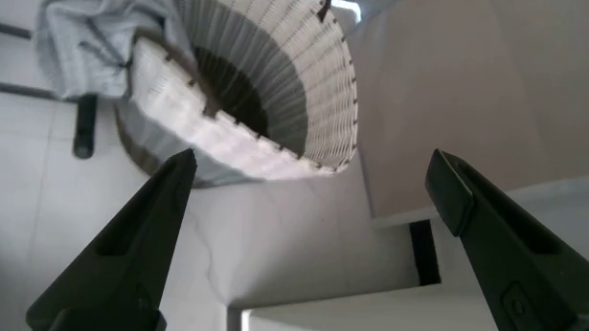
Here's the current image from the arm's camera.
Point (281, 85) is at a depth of 72.8 centimeters.
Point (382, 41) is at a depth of 120.9 centimeters.
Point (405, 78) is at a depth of 110.3 centimeters.
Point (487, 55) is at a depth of 89.1 centimeters.
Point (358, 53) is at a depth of 128.7 centimeters.
